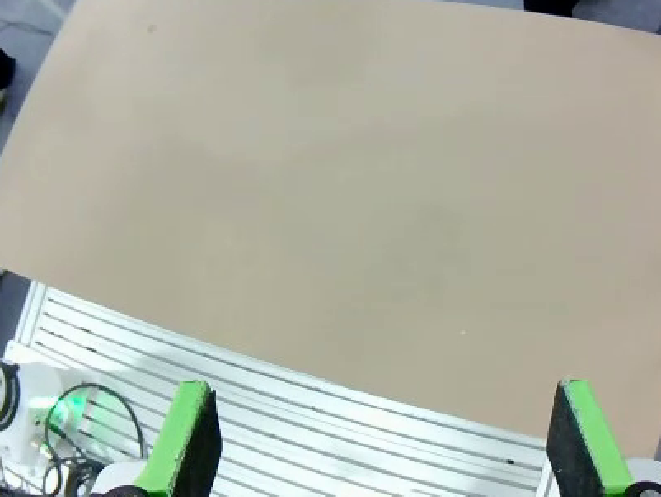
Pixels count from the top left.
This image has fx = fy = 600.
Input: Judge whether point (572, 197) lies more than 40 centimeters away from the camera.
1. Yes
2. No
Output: 1
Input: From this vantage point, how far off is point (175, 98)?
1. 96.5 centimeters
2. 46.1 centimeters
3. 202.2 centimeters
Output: 1
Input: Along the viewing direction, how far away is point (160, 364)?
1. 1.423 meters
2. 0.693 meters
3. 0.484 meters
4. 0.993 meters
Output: 4
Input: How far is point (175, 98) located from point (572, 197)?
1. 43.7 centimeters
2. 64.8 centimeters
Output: 2
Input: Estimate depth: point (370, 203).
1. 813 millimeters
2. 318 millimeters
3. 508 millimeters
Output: 1
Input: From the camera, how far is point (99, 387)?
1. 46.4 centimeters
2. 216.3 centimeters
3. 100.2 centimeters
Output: 3
